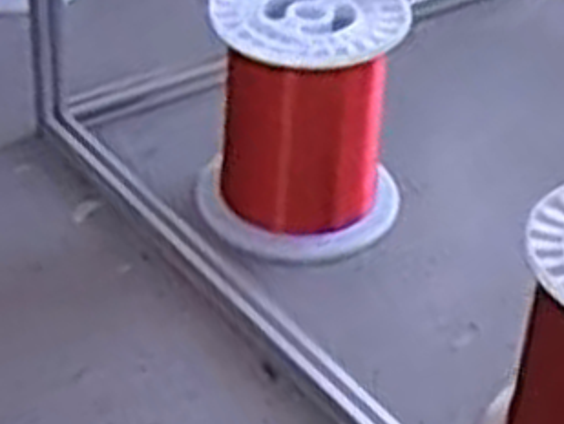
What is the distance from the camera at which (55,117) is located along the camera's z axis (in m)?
1.607

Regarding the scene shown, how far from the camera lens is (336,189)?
1472 millimetres

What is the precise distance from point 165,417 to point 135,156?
1.448ft

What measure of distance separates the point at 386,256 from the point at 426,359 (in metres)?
0.138

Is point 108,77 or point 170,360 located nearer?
point 170,360

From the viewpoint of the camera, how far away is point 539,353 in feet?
4.028

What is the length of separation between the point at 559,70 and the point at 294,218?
1.676 ft

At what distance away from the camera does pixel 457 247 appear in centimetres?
151.1

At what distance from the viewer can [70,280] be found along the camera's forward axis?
1447 millimetres

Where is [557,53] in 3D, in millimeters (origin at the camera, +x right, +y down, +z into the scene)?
(347, -199, 1857)

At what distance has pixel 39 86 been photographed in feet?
5.428

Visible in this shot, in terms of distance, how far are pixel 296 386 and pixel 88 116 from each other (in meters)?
0.470

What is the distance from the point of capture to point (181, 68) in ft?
5.519

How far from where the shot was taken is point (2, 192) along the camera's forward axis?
1.522m

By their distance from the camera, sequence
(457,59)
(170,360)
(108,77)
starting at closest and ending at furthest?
(170,360), (108,77), (457,59)

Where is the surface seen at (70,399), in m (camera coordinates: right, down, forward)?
(-0.187, 0.165, 1.289)

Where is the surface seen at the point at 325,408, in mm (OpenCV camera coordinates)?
(39, 176, 1315)

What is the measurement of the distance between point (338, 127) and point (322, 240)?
0.428 ft

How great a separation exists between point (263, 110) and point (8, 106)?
1.193 ft

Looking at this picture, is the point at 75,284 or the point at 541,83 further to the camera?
the point at 541,83

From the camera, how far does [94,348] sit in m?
1.353

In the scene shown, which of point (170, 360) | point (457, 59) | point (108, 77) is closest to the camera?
point (170, 360)
